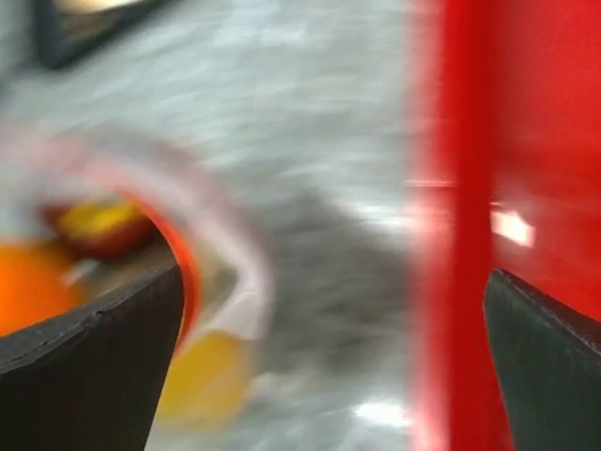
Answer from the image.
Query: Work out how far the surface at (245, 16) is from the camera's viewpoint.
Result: 42.7 centimetres
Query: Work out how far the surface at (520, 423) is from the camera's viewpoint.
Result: 11.3 centimetres
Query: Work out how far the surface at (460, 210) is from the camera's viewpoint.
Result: 27.6 centimetres
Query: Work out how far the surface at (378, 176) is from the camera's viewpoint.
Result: 35.0 centimetres
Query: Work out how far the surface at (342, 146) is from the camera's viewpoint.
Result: 36.8 centimetres
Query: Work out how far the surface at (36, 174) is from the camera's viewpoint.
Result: 53.9 centimetres
